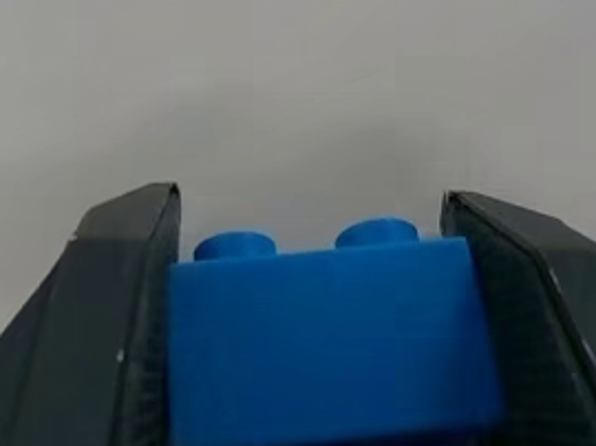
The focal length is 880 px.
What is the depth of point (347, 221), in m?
0.11
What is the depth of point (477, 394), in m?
0.08
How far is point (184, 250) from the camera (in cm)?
10.9
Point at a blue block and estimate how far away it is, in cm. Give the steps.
Position in the image: (310, 358)
Opposite edges: (170, 358), (488, 330)
Size in pixels = √((488 - 170)² + (358 - 330)²) = 319 px
True size ≈ 3.2 cm
Depth = focal length × true size / size in pixels = 880 × 3.2 / 319 = 8.8 cm
